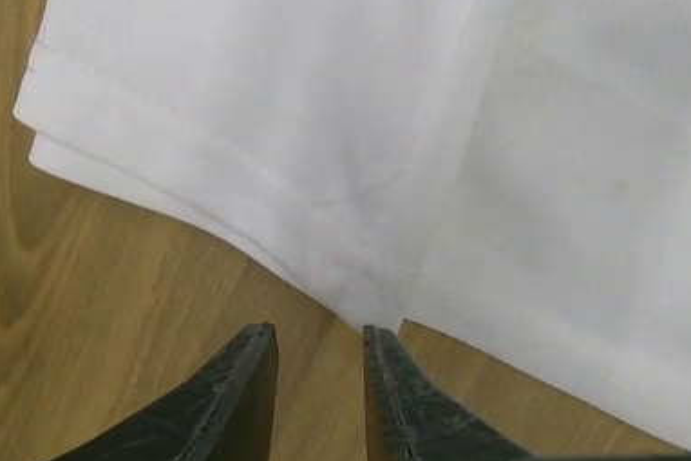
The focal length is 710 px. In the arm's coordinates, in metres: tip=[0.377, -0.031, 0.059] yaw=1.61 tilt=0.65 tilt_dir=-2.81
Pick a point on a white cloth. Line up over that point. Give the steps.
White cloth: at (554, 89)
Spot straight below the gripper: (355, 283)
Gap right in the image ≈ 0.047 m
Gap up in the image ≈ 0.050 m
Image right, in the arm's axes = (cos(yaw), sin(yaw)) = (cos(1.61), sin(1.61)) = (-0.039, 0.999)
Image up, in the arm's axes = (-sin(yaw), cos(yaw)) = (-0.999, -0.039)
Move = gap right · image right + gap up · image up = 0.047 · (-0.039, 0.999) + 0.050 · (-0.999, -0.039) = (-0.052, 0.045) m
Goal = tip + move = (0.377, -0.031) + (-0.052, 0.045) = (0.325, 0.014) m
Distance to move = √((-0.052)² + 0.045²) = 0.069 m
Lined up before the move (within 0.02 m)? 0.069 ≥ 0.02, so no
